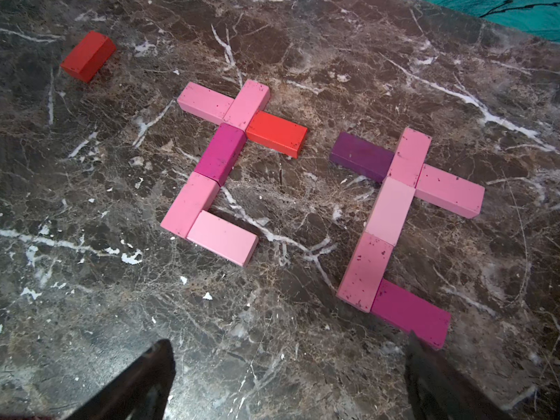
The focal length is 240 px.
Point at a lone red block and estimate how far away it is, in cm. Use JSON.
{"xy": [88, 54], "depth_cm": 29.3}
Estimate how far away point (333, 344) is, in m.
0.205
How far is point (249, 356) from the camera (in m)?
0.204
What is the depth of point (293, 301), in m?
0.217
